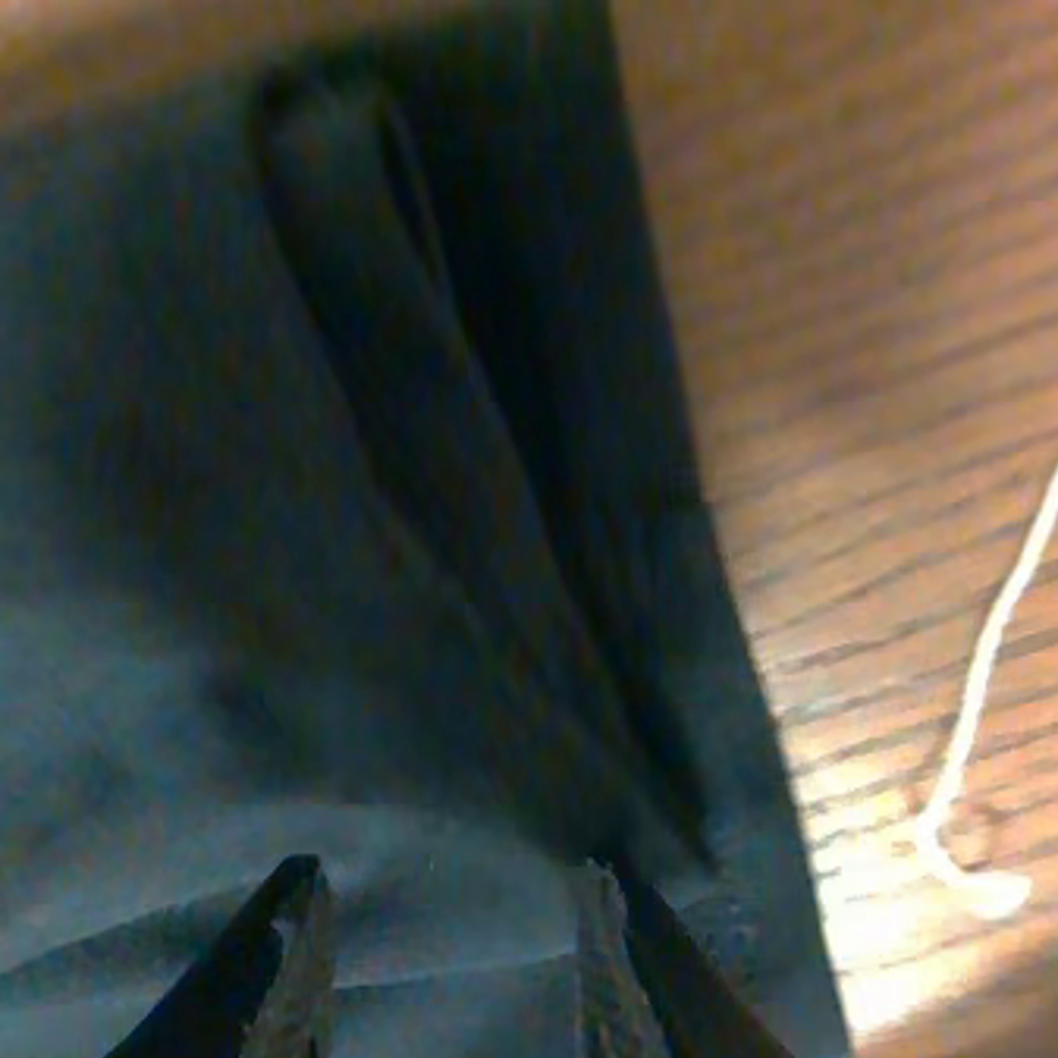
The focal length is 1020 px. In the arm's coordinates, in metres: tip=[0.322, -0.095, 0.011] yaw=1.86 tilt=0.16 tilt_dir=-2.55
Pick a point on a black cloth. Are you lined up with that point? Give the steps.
Black cloth: pixel (92, 547)
Where the gripper would land: (462, 835)
Error right in the image ≈ -0.039 m
Error up in the image ≈ 0.031 m
Image right, in the arm's axes = (cos(yaw), sin(yaw)) = (cos(1.86), sin(1.86)) = (-0.285, 0.958)
Image up, in the arm's axes = (-sin(yaw), cos(yaw)) = (-0.958, -0.285)
Move = error right * image right + error up * image up = -0.039 * (-0.285, 0.958) + 0.031 * (-0.958, -0.285) = (-0.019, -0.046) m
New position = tip + move = (0.322, -0.095) + (-0.019, -0.046) = (0.303, -0.141) m
Distance to move = sqrt((-0.019)^2 + (-0.046)^2) = 0.050 m
Lined up (within 0.02 m)? 0.050 >= 0.02, so no
